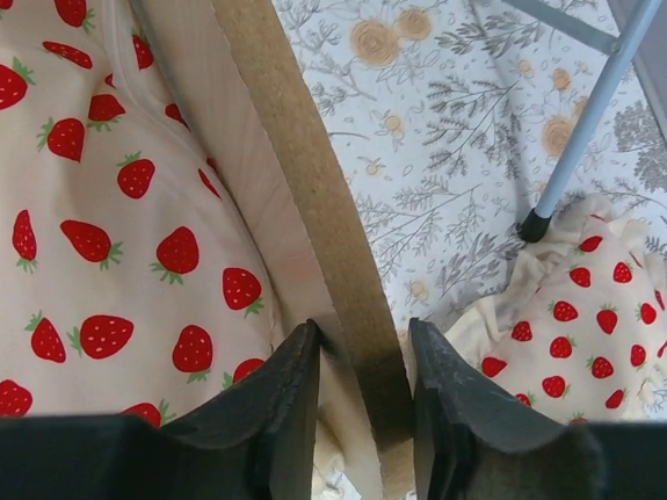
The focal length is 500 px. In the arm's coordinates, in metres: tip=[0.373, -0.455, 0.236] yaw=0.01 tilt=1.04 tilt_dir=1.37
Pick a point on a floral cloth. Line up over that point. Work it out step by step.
Floral cloth: pixel (81, 302)
Spot straight below the gripper: (275, 334)
Offset right in the picture ≈ -0.089 m
Offset up in the picture ≈ 0.011 m
Picture right, in the arm's axes = (cos(yaw), sin(yaw)) = (cos(0.01), sin(0.01)) = (1.000, 0.010)
Picture up, in the arm's axes = (-sin(yaw), cos(yaw)) = (-0.010, 1.000)
Move = offset right × picture right + offset up × picture up = -0.089 × (1.000, 0.010) + 0.011 × (-0.010, 1.000) = (-0.089, 0.010) m
Goal = tip + move = (0.373, -0.455) + (-0.089, 0.010) = (0.284, -0.445) m
Length of the move = √((-0.089)² + 0.010²) = 0.090 m
Lined up before moving (within 0.02 m)? 0.090 ≥ 0.02, so no
